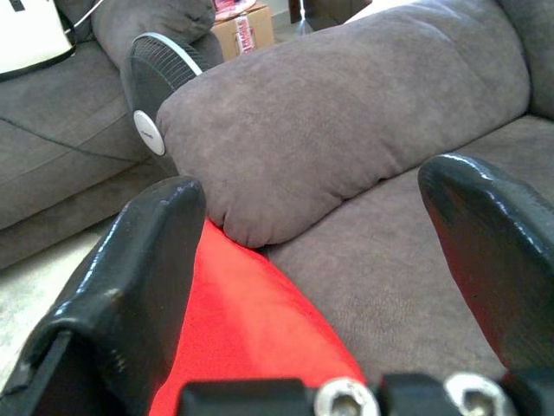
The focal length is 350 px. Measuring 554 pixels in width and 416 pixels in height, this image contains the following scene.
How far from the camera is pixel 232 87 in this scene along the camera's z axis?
1.516 feet

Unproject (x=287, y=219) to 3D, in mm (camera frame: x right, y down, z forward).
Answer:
(16, 21, 440)

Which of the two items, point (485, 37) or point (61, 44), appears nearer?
point (485, 37)

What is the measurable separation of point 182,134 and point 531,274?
440 mm

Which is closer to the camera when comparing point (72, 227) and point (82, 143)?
point (82, 143)

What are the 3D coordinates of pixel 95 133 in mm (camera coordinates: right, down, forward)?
(-444, -173, 865)

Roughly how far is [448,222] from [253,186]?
1.112 feet

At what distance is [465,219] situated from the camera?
0.265 feet

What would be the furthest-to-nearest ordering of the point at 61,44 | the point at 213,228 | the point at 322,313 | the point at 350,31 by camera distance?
the point at 61,44 > the point at 350,31 > the point at 213,228 > the point at 322,313

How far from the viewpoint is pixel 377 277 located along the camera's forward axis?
398mm

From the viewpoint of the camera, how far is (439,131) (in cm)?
50.7

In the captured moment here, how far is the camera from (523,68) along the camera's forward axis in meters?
0.553

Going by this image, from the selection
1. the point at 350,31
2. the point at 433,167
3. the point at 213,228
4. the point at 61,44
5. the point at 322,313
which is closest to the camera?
the point at 433,167

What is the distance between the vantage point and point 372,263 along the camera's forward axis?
16.16 inches

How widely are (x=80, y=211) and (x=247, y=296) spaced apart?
80.8 centimetres

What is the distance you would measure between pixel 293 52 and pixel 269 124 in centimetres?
13.8

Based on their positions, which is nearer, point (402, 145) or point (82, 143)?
point (402, 145)

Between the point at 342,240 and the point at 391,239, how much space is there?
6.0cm

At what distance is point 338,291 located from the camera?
0.403m

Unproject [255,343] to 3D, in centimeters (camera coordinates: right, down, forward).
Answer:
(-2.0, 14.1, 35.0)

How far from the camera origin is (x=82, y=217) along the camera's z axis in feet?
3.307

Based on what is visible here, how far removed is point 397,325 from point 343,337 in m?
0.058

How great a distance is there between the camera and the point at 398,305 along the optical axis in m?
0.372
